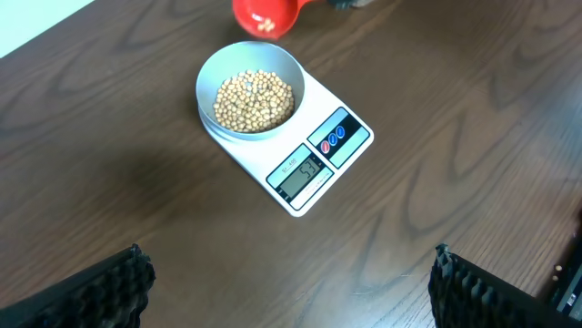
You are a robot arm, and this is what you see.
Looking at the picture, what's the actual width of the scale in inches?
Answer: Best guess: 8.2 inches.
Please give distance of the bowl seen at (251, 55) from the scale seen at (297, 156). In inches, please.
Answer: I get 5.3 inches.
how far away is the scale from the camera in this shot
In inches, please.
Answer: Depth: 14.4 inches.
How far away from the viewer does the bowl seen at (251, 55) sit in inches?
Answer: Close to 14.2 inches.
